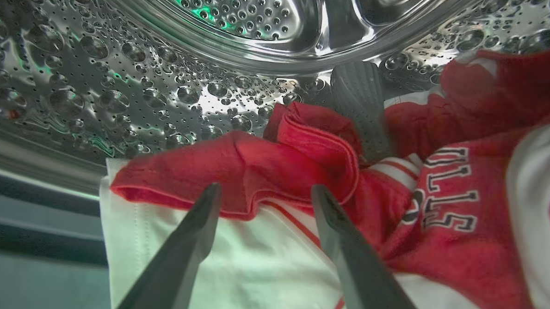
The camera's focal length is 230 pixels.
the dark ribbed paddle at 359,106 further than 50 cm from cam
No
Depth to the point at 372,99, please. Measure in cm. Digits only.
26.0
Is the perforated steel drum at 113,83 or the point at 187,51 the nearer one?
perforated steel drum at 113,83
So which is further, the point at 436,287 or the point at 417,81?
point at 417,81
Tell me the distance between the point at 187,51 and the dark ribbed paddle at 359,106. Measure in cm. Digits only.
24.2
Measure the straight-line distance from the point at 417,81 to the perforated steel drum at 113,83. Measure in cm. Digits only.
33.8
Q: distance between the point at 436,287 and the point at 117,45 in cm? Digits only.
35.1
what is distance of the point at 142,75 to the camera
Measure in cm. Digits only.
26.6
